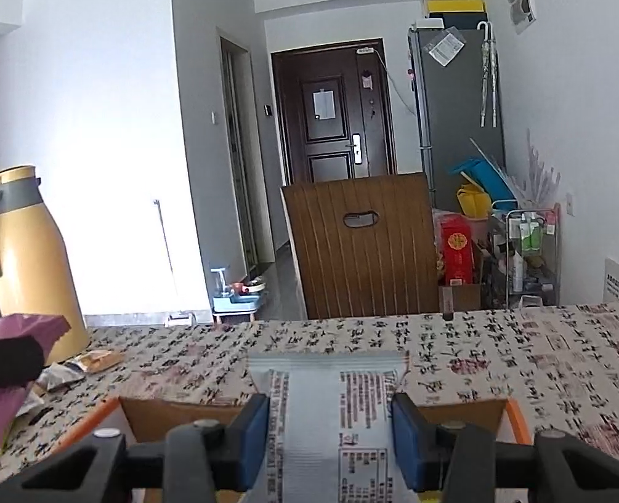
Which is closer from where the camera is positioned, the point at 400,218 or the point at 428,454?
the point at 428,454

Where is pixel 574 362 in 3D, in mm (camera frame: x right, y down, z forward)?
(300, 121, 446)

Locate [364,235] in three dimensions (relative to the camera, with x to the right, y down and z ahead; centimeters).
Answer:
(14.4, -4.2, 119.5)

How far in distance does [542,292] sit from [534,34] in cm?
124.3

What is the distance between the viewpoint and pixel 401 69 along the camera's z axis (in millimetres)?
4382

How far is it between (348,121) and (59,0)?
9.994 feet

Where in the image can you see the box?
(464, 413)

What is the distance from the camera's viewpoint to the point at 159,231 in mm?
2852

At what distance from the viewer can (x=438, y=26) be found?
2.702 metres

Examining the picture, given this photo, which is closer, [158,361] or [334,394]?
[334,394]

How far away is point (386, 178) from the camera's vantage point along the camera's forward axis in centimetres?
121.9

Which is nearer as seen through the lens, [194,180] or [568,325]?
[568,325]

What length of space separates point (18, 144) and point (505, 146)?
3.469 m

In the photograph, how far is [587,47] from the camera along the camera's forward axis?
1.272 m

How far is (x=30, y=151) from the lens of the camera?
2892 mm

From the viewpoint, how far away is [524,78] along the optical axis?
2.122 meters

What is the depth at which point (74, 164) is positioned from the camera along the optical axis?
2847 mm

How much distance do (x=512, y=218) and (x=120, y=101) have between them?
2.416m
